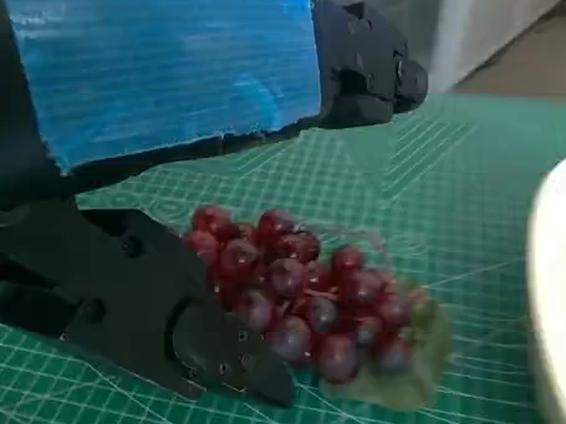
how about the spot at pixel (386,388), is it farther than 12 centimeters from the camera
Yes
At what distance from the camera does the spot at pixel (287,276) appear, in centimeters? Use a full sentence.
The spot at pixel (287,276) lies at roughly 20.6 centimeters from the camera.
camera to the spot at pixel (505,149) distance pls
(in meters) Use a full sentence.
The spot at pixel (505,149) appears at a camera distance of 0.341 meters.
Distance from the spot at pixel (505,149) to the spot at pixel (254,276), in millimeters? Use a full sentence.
The real-world distance between the spot at pixel (254,276) and the spot at pixel (505,149) is approximately 226 millimeters.
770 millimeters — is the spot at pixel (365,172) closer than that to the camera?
Yes
